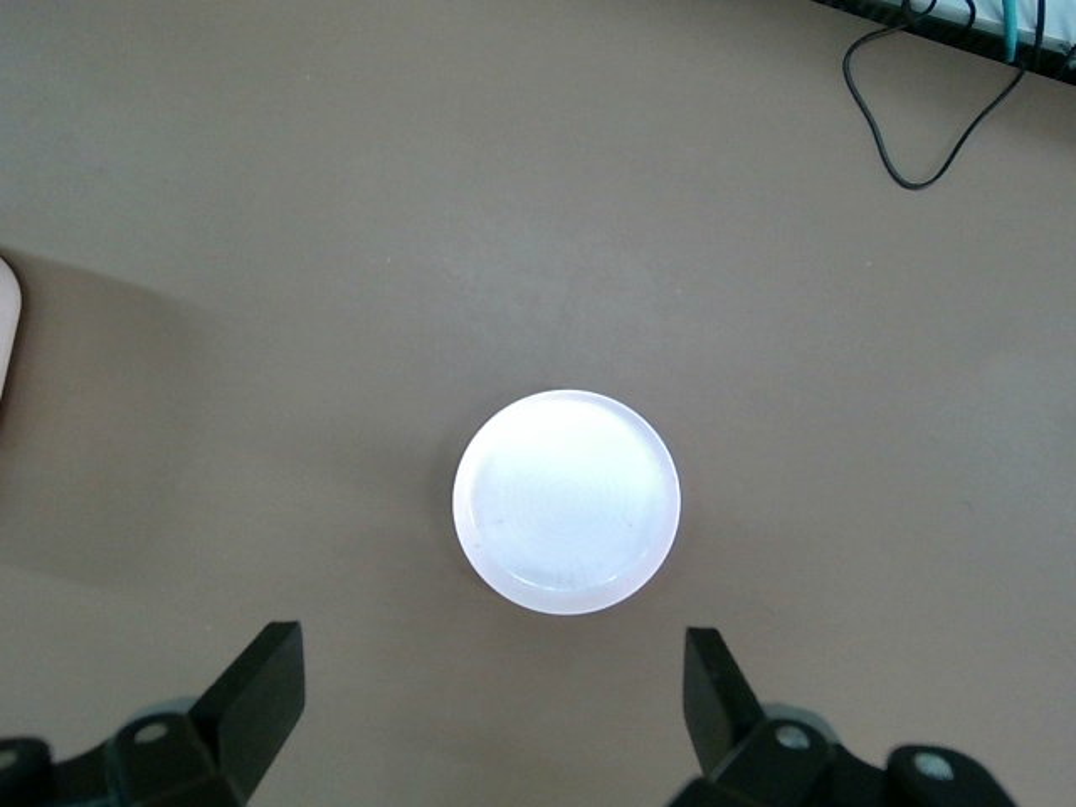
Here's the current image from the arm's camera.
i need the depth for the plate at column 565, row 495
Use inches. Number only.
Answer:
21.3
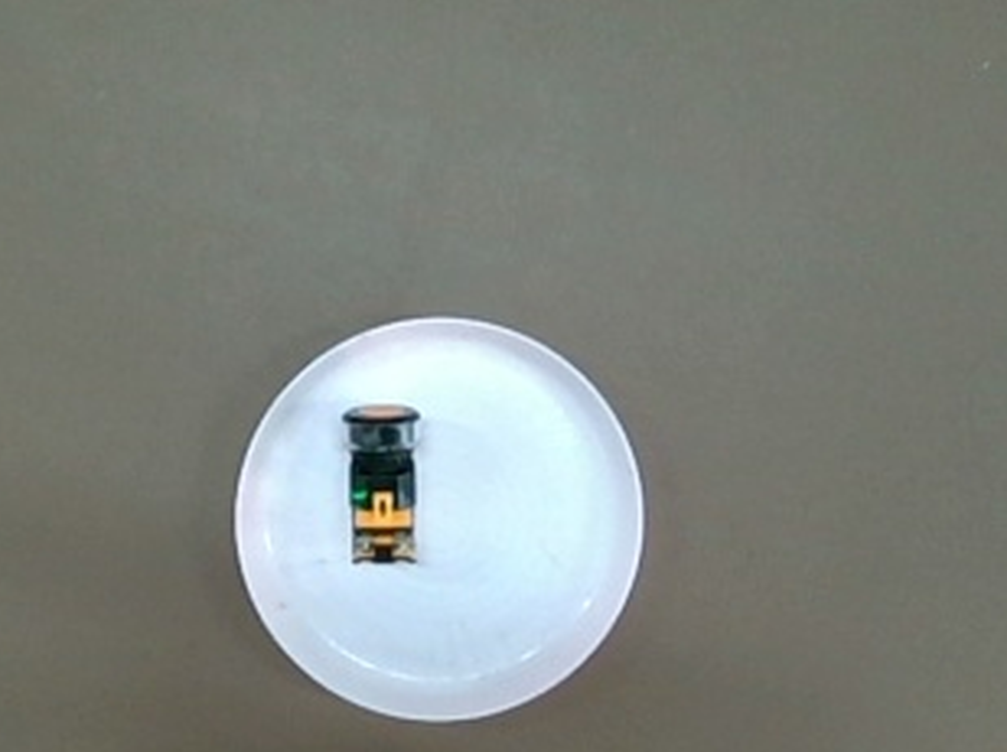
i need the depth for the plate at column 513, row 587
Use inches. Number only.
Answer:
23.2
